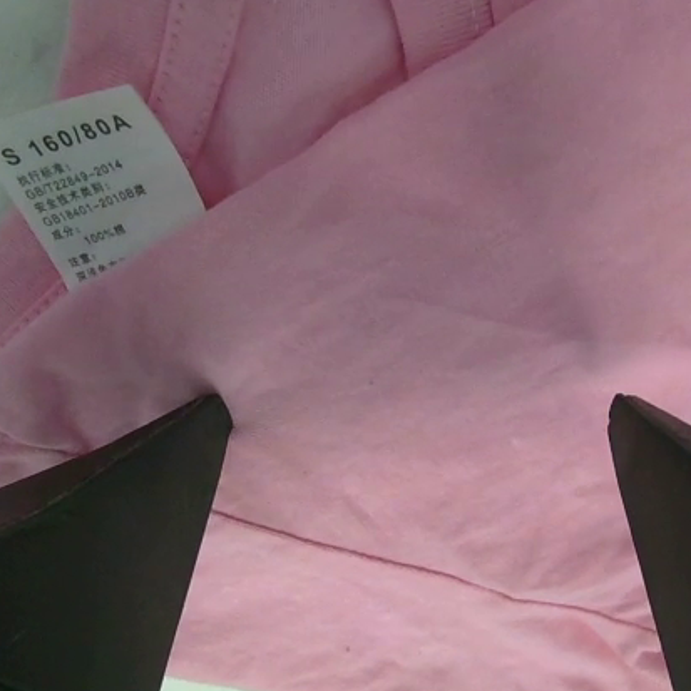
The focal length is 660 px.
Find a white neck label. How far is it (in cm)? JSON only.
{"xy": [86, 183], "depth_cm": 11.3}
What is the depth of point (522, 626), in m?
0.207
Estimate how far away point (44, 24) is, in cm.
10.1
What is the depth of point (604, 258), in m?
0.139
